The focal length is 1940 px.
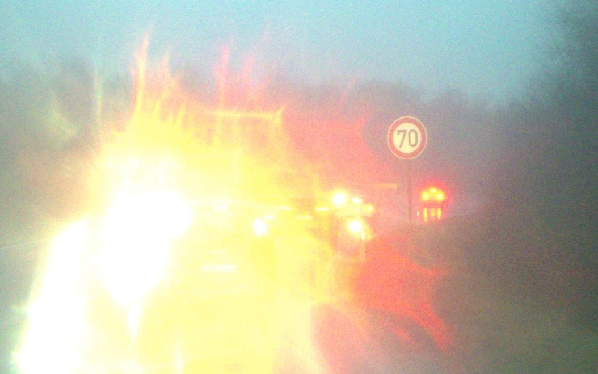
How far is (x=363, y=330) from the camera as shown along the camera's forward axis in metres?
34.1

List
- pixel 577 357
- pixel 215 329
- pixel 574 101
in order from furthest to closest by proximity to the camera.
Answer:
pixel 574 101, pixel 215 329, pixel 577 357

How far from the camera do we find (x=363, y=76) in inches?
1348

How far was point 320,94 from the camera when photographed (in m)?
34.4

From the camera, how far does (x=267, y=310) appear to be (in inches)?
1027

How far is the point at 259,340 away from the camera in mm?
26165

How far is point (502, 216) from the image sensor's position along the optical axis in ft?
112

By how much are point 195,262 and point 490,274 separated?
9295mm

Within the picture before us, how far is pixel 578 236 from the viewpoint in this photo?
37695mm

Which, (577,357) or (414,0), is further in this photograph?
(414,0)

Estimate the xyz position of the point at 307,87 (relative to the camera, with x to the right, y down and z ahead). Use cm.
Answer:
(16, -174, 3431)

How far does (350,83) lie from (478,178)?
2.77m

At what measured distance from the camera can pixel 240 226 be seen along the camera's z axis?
26126mm

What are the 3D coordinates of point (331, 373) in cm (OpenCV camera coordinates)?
(57, 325, 3418)

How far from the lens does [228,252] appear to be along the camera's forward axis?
26.1 meters

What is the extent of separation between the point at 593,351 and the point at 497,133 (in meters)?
16.3

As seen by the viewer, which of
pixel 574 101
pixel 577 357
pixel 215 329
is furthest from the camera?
pixel 574 101

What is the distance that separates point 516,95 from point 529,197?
1.79 m

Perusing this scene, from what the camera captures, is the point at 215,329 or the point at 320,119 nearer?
the point at 215,329

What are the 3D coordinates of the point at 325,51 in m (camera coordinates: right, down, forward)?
(0.46, -2.36, 34.22)

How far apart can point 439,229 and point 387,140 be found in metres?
1.80

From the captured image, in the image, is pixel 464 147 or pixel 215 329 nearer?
pixel 215 329

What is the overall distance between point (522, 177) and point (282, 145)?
4.23 metres
